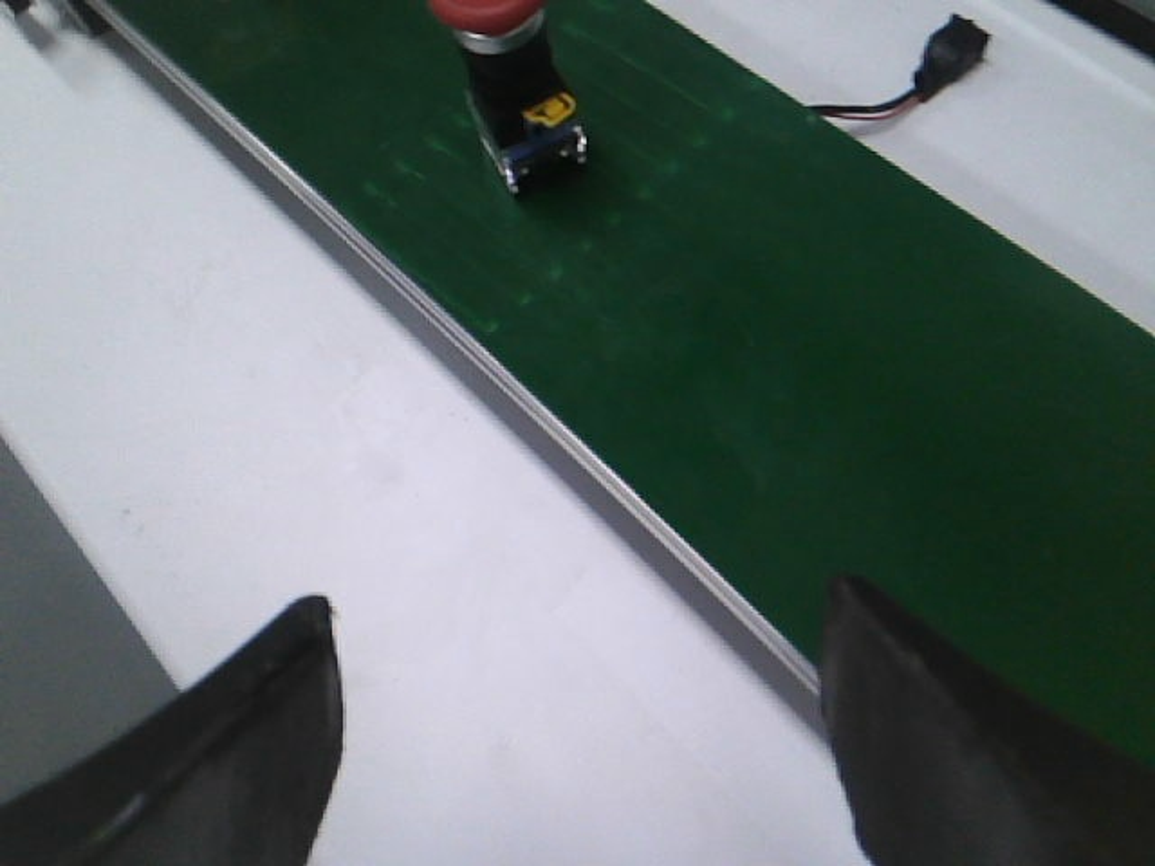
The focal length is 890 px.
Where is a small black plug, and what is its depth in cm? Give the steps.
Location: (957, 46)
Edges: (929, 42), (961, 74)
Size in the image = √((961 − 929)² + (74 − 42)²) = 45 px
True size ≈ 2.0 cm
Depth = focal length × true size ÷ size in the image = 890 × 2.0 ÷ 45 = 39.6 cm
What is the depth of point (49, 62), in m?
0.462
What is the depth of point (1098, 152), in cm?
38.3
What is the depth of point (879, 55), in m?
0.415
